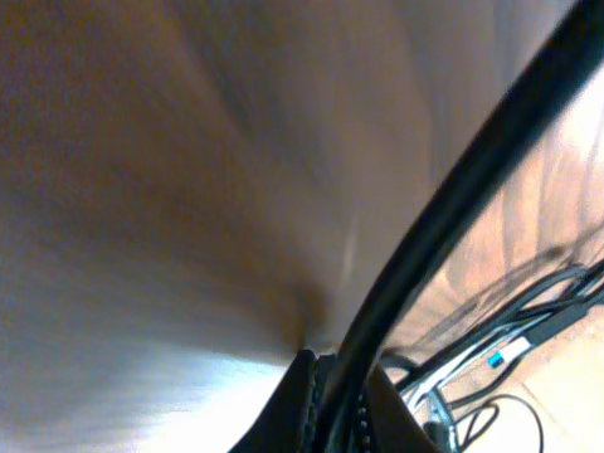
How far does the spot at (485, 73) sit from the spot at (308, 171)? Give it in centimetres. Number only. 4.1
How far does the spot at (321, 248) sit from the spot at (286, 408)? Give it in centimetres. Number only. 3.3
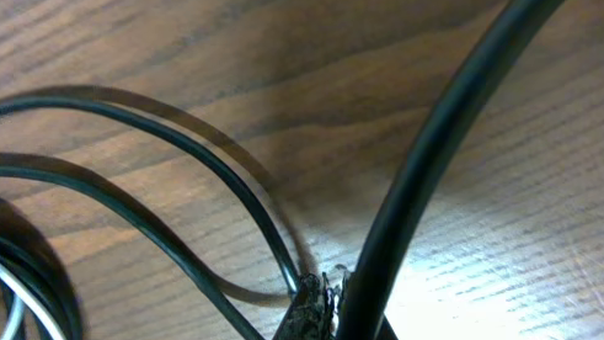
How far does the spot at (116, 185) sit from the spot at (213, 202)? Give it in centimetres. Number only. 3.8
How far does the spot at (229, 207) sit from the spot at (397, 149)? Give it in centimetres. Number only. 6.1
